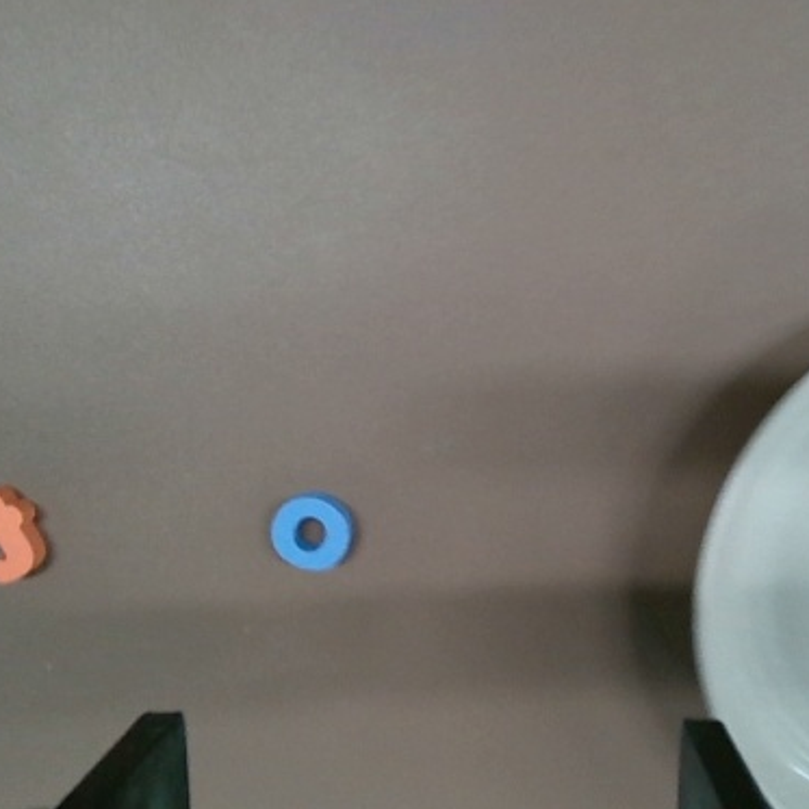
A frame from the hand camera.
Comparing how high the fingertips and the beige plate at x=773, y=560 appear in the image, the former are lower.
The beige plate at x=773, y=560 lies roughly 14.4cm from the fingertips.
